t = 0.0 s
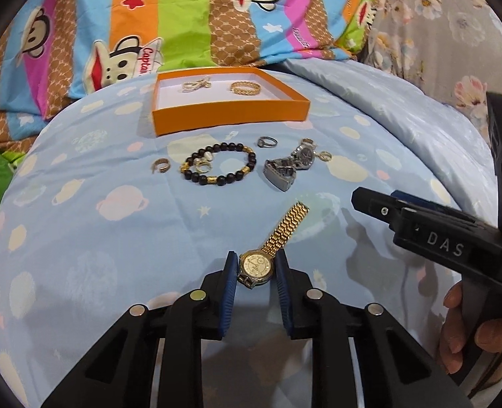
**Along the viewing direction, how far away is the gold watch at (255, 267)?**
Estimated at 122 mm.

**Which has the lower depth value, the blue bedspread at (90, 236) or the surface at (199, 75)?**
It's the blue bedspread at (90, 236).

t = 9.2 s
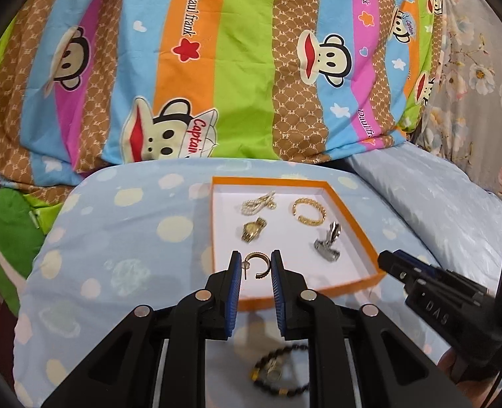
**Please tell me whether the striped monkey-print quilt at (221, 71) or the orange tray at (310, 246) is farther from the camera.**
The striped monkey-print quilt is farther.

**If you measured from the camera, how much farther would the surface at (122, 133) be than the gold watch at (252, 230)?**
Roughly 94 mm.

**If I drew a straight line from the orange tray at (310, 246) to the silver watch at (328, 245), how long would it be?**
~26 mm

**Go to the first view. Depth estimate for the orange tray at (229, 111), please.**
The orange tray at (229, 111) sits about 223 mm away.

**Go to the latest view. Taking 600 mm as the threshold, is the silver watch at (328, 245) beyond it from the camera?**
no

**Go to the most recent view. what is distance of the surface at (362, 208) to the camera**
360 mm.

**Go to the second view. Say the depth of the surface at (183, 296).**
Roughly 191 mm from the viewpoint.

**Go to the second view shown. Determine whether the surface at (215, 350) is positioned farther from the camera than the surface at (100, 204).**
no

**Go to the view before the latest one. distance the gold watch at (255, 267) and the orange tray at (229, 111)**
181 mm or so.

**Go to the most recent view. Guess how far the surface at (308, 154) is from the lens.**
It's about 486 mm away.

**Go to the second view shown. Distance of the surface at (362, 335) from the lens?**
53 mm, roughly.

